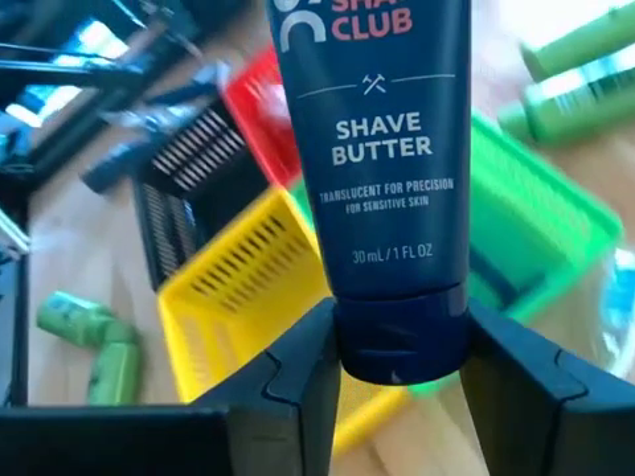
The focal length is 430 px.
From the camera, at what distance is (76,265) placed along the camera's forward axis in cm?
48.3

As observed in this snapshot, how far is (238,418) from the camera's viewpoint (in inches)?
1.55

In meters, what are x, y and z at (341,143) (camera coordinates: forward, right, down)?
(0.078, 0.005, -0.017)

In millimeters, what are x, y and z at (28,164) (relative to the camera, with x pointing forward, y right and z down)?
(618, -388, -99)

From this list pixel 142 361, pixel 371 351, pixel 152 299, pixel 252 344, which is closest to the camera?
pixel 371 351

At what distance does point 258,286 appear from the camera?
313 mm

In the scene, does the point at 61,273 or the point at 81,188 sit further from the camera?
the point at 81,188

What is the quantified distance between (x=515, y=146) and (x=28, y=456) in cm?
21.2

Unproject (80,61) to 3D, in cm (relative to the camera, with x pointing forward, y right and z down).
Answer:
(56.5, -29.4, -22.1)

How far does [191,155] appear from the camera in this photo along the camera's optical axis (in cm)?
40.6

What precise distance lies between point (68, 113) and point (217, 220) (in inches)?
15.24

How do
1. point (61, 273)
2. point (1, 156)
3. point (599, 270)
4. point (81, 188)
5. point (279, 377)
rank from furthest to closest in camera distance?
point (1, 156) → point (81, 188) → point (61, 273) → point (599, 270) → point (279, 377)

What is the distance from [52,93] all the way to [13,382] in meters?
0.41

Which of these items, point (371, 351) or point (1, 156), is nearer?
point (371, 351)

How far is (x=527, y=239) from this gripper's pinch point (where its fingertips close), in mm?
159

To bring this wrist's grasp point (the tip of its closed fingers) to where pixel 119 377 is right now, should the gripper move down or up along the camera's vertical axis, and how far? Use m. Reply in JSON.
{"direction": "down", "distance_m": 0.087}

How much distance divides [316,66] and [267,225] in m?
0.22

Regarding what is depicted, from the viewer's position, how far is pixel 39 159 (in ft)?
2.05

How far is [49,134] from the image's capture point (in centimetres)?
63.5

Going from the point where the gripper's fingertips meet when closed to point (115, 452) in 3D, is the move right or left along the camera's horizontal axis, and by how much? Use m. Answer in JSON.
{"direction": "left", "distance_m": 0.039}

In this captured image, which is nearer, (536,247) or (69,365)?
(536,247)

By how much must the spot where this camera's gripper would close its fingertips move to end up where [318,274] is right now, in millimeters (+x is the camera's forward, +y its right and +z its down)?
(192, -21, 7)

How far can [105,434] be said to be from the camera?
0.04 meters

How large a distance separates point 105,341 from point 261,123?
0.22 metres

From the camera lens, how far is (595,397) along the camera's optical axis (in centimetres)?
5.5

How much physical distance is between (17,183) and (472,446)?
0.64 meters

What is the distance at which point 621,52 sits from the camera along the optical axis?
24.5 cm
